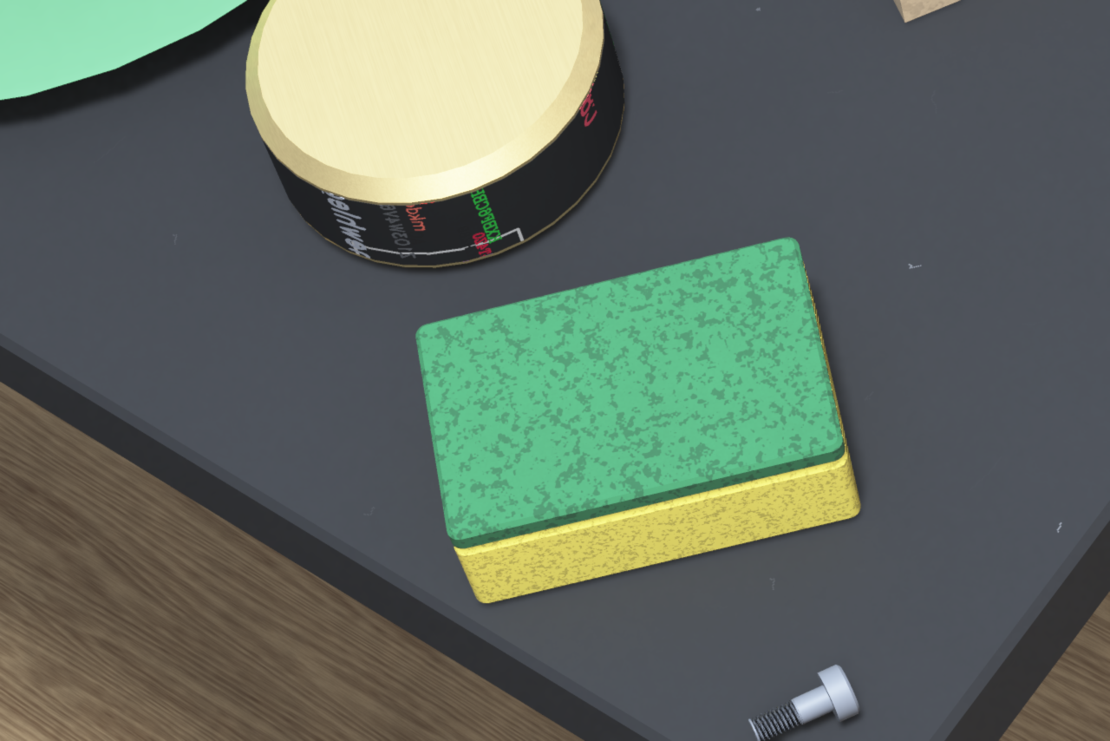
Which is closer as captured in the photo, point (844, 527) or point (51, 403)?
point (844, 527)

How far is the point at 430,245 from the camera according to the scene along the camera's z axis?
0.947 metres

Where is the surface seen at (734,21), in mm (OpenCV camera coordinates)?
(43, -83, 980)

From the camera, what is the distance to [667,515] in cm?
88.8

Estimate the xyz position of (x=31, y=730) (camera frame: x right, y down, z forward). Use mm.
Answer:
(-252, 173, 1986)

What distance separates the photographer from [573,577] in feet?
2.965

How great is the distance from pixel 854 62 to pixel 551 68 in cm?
7.6

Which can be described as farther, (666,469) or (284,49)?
(284,49)

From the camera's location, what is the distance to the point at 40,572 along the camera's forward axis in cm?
203.3

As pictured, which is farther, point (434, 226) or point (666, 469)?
point (434, 226)

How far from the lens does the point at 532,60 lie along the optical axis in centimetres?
94.2

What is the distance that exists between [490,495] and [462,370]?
0.033 meters

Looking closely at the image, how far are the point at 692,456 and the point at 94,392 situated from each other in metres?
0.158

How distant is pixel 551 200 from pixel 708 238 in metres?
0.037

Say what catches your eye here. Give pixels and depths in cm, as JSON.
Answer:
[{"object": "can", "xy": [434, 119], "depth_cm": 93.9}, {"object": "sponge", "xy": [635, 421], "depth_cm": 88.9}]

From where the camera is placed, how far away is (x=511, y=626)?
2.970 ft

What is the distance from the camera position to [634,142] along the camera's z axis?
968 millimetres

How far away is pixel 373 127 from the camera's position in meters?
0.941
